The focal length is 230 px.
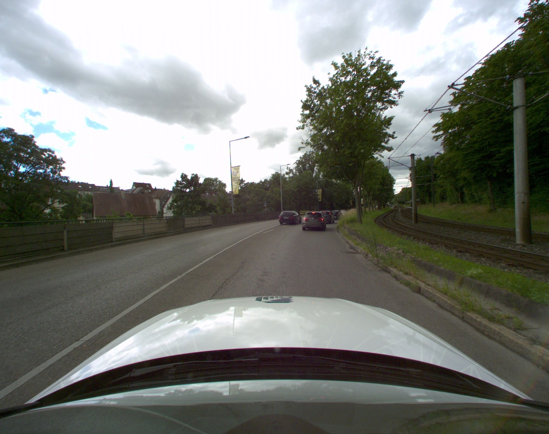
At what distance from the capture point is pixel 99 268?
6.08 meters

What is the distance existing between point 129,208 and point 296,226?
42.2 meters

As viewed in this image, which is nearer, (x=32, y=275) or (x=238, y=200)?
(x=32, y=275)

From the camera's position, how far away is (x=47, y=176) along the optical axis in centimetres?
1289

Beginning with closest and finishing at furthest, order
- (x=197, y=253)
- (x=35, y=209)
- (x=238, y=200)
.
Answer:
1. (x=197, y=253)
2. (x=35, y=209)
3. (x=238, y=200)

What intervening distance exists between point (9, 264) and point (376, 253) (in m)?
10.00

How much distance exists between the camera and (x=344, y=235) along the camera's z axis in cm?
1211

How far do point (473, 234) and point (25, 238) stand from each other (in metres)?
18.7

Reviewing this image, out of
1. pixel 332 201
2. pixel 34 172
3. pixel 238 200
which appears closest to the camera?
pixel 34 172

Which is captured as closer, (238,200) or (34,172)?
(34,172)

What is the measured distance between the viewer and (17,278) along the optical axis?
5.08 meters

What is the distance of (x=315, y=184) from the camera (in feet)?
238

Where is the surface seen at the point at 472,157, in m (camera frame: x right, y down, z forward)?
(19.05, -5.70, 21.91)

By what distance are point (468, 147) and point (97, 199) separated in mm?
60370

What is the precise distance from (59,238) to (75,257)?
39.9 inches

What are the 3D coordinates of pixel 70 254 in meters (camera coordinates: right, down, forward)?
(-6.89, 1.25, 7.53)

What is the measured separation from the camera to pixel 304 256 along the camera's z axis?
25.4 ft

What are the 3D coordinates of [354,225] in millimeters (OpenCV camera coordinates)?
(5580, 593, 15889)

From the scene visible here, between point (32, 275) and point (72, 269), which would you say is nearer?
point (32, 275)

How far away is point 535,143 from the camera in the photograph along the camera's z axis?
16639 millimetres

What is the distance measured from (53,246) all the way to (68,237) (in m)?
0.59

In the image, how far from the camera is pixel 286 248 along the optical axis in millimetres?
9457

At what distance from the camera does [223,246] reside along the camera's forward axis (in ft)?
33.0
